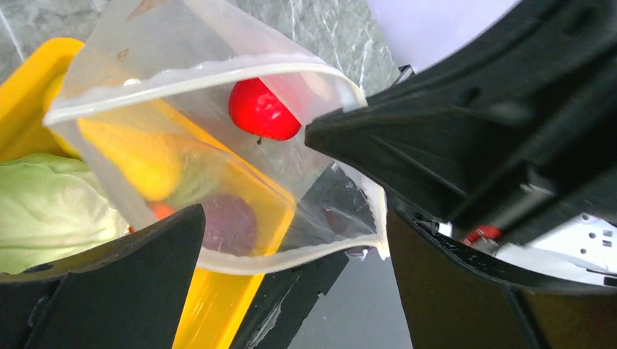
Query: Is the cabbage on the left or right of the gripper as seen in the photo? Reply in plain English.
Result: Should be left.
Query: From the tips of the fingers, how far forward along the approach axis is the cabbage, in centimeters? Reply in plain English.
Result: It's 1.7 cm.
